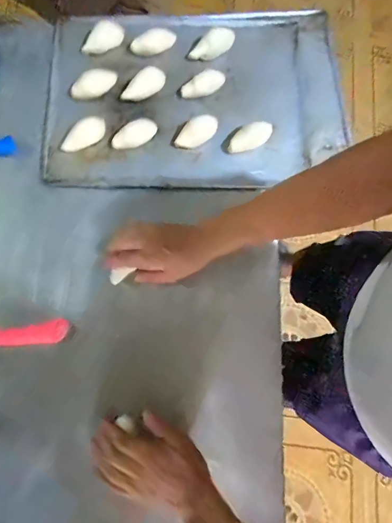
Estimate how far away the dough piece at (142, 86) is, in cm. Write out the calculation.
Endpoints: (123, 101), (158, 68)
Real size: about 8.2 cm
Apparent size = sqrt((158 - 123)^2 + (101 - 68)^2) = 48 px
Focal length: about 320 px
Distance from the camera = focal length * real size / apparent size = 320 * 8.2 / 48 = 54.7 cm
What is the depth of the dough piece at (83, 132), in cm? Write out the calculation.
Endpoints: (60, 146), (106, 127)
Real size: about 8.3 cm
Apparent size = sqrt((106 - 60)^2 + (146 - 127)^2) = 50 px
Distance from the camera = focal length * real size / apparent size = 320 * 8.3 / 50 = 53.1 cm
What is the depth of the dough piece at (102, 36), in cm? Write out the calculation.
Endpoints: (86, 37), (124, 37)
Real size: about 6.7 cm
Apparent size = 124 - 86 = 38 px
Distance from the camera = focal length * real size / apparent size = 320 * 6.7 / 38 = 56.4 cm
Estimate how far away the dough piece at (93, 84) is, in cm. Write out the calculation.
Endpoints: (72, 84), (114, 84)
Real size: about 7.3 cm
Apparent size = 114 - 72 = 42 px
Distance from the camera = focal length * real size / apparent size = 320 * 7.3 / 42 = 55.6 cm
